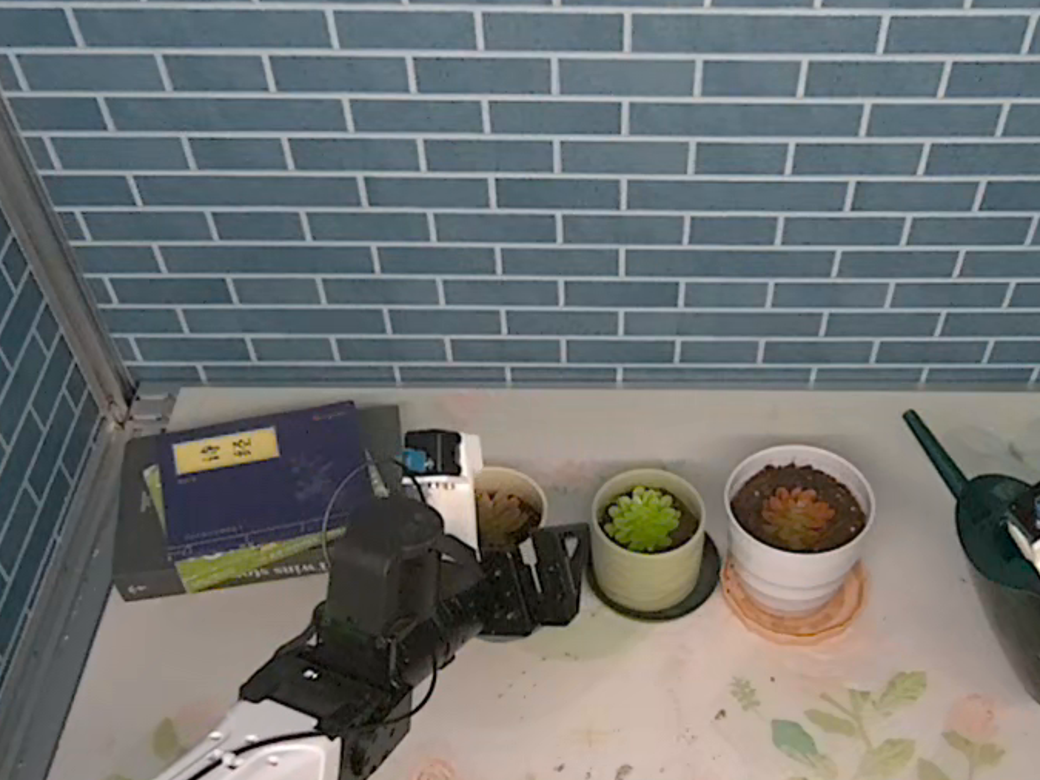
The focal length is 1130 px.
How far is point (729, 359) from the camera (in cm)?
125.6
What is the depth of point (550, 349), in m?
1.24
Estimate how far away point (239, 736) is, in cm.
57.9
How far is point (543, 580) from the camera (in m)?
0.77
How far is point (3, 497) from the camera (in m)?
1.05
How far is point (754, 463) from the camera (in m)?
1.02
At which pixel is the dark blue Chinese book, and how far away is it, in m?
(234, 484), 1.050 m
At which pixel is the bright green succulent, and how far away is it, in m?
(644, 517), 1.007 m
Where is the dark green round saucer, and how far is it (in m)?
(709, 581), 1.061 m
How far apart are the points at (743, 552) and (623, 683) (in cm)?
16.0
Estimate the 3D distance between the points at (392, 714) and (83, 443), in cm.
75.5
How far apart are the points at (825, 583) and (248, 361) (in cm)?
67.5
